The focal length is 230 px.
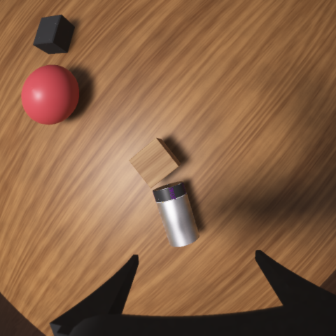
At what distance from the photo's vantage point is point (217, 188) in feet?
0.802

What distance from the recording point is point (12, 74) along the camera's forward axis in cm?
26.5

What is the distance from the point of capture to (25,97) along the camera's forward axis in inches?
7.68

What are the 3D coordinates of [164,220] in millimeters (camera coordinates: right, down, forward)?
(-4, 52, 226)

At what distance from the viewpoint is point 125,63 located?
0.244 m

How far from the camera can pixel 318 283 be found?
0.238 metres

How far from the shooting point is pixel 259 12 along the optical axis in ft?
0.719

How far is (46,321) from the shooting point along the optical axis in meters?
0.298

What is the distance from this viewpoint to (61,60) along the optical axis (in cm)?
25.3

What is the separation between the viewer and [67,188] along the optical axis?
266 millimetres

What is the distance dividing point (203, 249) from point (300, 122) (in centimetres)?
18.4

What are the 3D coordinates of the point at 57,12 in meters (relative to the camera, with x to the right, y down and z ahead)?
(-0.161, -0.219, 0.249)

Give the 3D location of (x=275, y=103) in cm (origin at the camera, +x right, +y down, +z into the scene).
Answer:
(11.8, -7.2, 22.8)

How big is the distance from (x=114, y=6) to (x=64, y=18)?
0.066 meters

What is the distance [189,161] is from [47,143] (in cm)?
17.9

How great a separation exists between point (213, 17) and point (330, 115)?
0.593 ft
